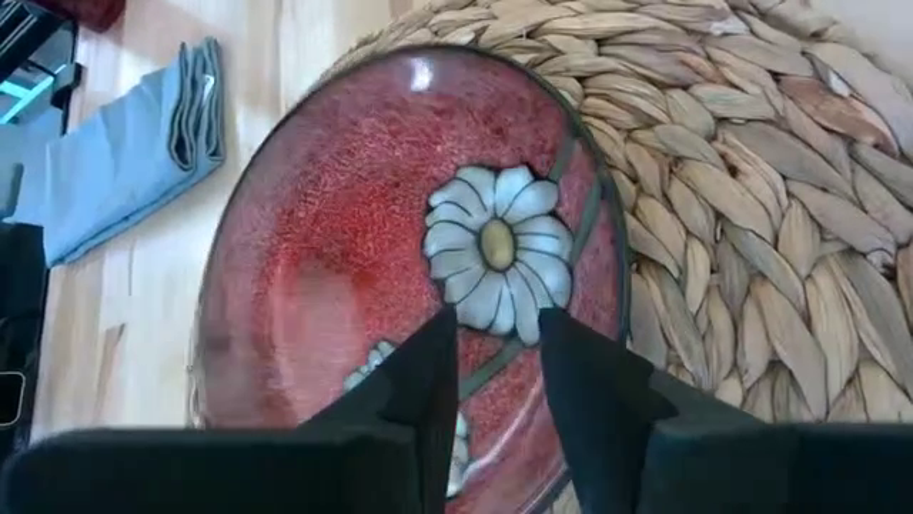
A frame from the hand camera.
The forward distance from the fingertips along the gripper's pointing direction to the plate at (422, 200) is 95 millimetres.
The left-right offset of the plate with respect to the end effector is 24 millimetres left.
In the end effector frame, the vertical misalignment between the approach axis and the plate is 10 millimetres up.
